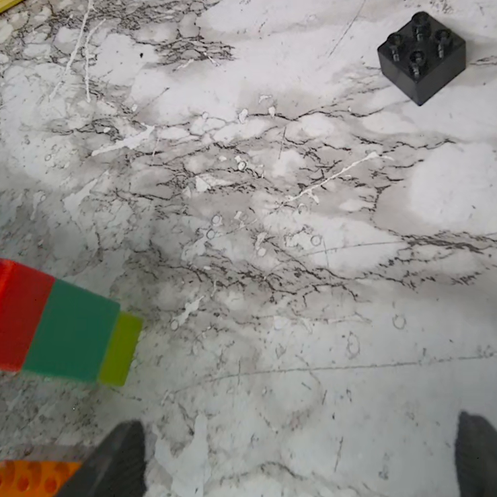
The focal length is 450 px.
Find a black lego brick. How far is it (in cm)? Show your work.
Position in the image: (422, 53)
Endpoints: (398, 31), (448, 82)
Span in pixels = √((448 - 398)² + (82 - 31)²) = 71 px
True span ≈ 3.5 cm
Depth = focal length · true span / span in pixels = 450 · 3.5 / 71 = 22.2 cm
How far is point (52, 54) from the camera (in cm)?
37.1
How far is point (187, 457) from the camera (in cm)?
20.2
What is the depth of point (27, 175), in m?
0.317
